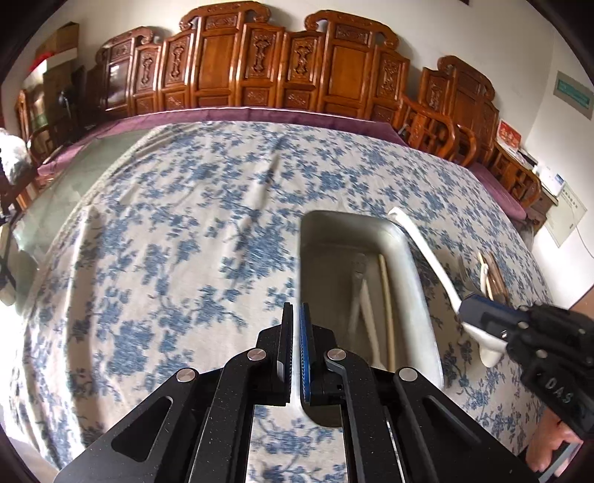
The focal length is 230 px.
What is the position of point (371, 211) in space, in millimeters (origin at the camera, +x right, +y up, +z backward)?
(119, 67, -350)

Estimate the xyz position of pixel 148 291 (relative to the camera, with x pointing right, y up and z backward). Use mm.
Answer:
(-165, -43, -213)

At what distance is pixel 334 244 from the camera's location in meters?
0.281

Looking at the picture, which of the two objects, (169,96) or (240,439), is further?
(169,96)

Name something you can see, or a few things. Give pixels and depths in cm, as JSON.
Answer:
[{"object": "metal tray", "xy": [405, 278], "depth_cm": 22.3}, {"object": "chopstick", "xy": [386, 297], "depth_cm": 24.3}, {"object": "flowered tablecloth", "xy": [167, 242], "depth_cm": 26.0}, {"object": "fork", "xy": [369, 313], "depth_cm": 23.2}]

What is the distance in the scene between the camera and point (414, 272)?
20.9 centimetres

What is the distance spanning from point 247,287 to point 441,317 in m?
0.239

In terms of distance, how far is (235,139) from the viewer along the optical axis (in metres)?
0.464

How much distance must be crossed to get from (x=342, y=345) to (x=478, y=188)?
0.694 metres

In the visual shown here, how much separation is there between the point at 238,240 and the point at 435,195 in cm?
42.4

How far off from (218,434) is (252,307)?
18.3 centimetres

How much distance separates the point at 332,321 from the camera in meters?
0.223

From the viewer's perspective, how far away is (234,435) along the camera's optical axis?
43 mm

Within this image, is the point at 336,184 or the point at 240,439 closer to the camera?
the point at 240,439

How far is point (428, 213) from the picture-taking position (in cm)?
37.6

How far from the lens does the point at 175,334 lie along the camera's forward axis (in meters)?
0.191

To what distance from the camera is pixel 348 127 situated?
3.041ft

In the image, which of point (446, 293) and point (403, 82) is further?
point (403, 82)
